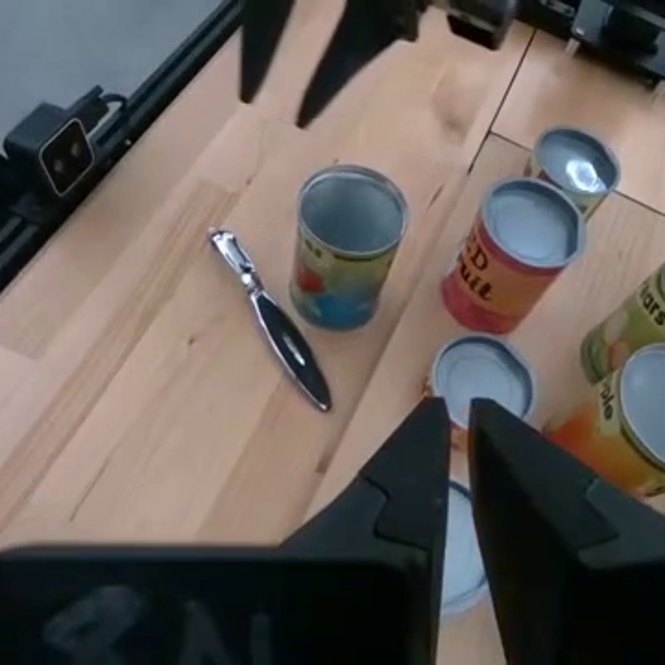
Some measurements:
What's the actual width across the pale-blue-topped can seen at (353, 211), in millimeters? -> 58mm
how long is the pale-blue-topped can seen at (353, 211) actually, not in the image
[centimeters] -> 10.8cm
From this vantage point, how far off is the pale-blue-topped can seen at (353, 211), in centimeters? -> 35.7cm
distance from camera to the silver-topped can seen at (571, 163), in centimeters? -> 41.8cm
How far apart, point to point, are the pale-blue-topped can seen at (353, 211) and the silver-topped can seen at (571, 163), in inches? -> 6.5in
